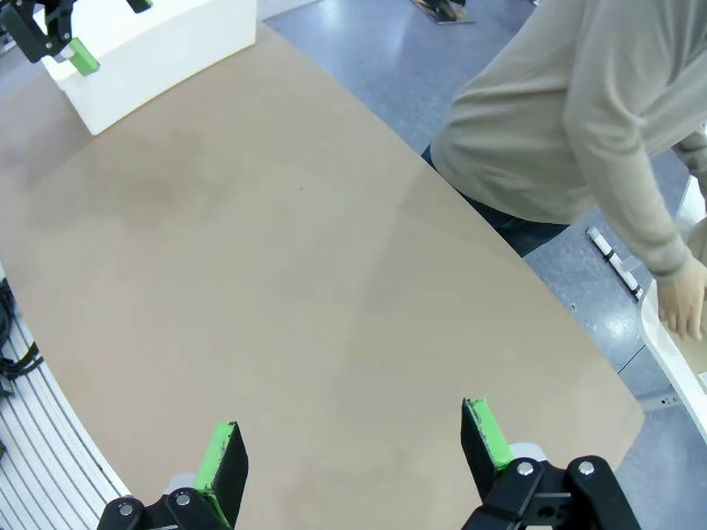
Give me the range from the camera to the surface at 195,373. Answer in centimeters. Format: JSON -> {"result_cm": 45.0}
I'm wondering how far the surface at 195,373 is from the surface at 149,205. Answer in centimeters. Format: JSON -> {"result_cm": 23.9}
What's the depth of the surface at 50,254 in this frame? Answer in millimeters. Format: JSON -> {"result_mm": 468}
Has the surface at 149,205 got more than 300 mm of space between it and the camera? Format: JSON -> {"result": true}
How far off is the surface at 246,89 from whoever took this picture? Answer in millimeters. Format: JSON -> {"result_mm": 615}
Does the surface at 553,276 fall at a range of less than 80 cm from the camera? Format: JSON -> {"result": false}
